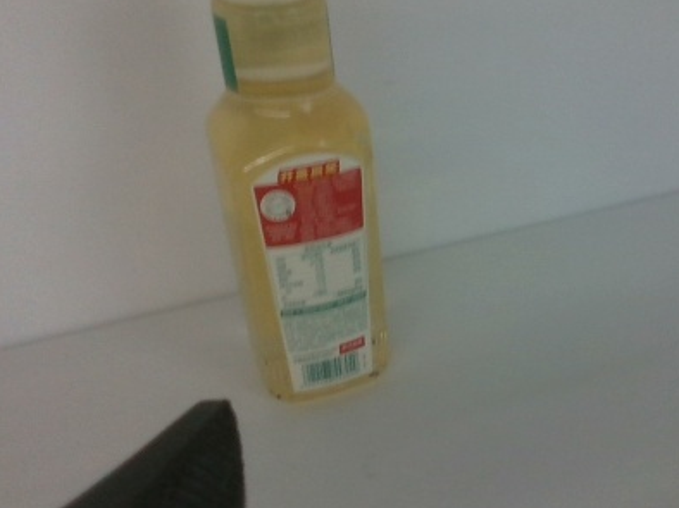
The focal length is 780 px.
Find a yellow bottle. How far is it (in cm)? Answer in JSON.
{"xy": [288, 119], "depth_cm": 29.0}
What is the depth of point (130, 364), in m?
0.39
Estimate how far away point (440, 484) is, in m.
0.32
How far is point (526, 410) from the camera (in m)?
0.35
